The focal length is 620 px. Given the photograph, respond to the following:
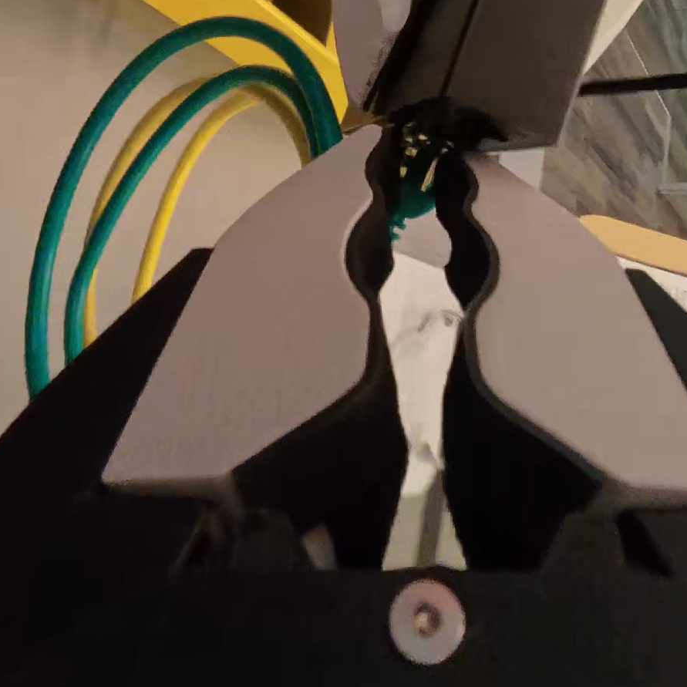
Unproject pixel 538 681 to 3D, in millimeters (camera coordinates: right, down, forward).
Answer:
(15, 24, 52)

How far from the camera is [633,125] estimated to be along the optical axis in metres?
3.357

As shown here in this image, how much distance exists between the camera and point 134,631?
5.8 centimetres

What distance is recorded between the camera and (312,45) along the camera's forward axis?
13.36 inches

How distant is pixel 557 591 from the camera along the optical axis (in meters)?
0.056

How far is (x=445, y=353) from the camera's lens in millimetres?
691

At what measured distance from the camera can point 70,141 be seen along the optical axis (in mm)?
356

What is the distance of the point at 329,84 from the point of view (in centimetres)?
37.3

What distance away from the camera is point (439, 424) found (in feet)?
2.296

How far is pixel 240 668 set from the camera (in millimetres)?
55
